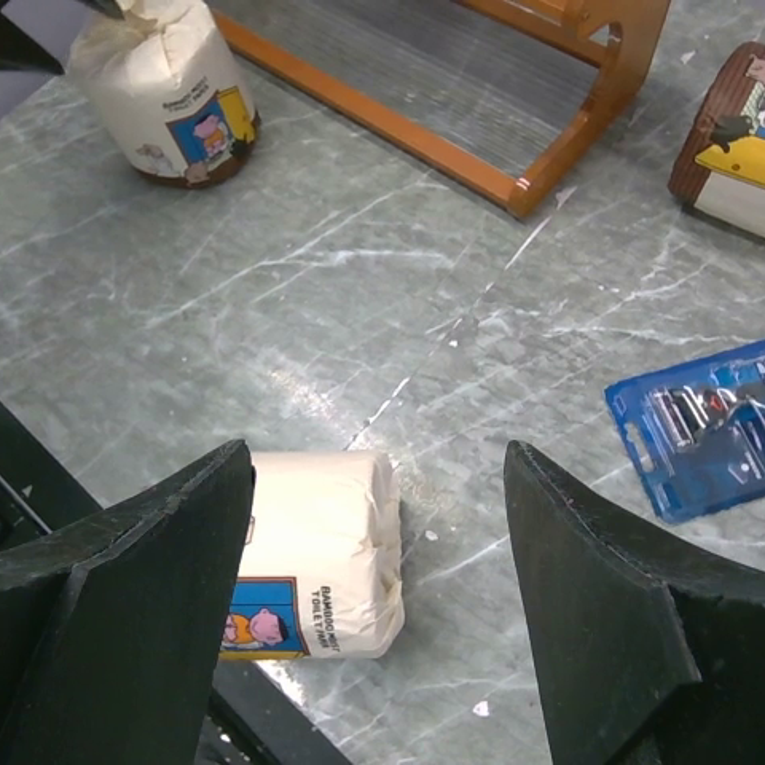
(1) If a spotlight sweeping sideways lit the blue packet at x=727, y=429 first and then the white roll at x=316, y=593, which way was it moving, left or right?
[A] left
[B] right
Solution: A
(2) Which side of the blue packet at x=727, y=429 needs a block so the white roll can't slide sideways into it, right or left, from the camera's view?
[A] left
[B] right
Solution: A
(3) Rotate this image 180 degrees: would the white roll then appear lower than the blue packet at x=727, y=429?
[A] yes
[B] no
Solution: B
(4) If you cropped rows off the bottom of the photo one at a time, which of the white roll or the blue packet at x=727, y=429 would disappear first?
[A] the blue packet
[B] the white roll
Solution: B
